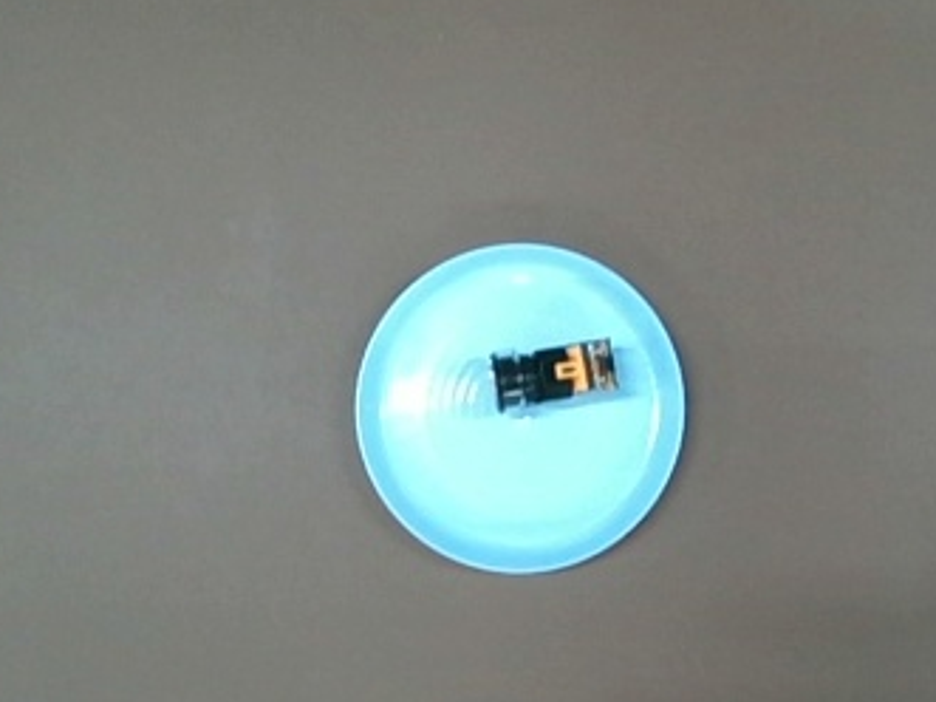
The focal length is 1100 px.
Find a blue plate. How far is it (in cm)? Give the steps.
Location: (530, 491)
Edges: (520, 244), (520, 573)
Size in the image = 573 − 244 = 329 px
Real size ≈ 18.7 cm
Distance = focal length × real size ÷ size in the image = 1100 × 18.7 ÷ 329 = 62.5 cm
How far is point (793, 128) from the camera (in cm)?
64.9
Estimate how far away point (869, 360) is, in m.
0.645
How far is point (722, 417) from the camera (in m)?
0.641
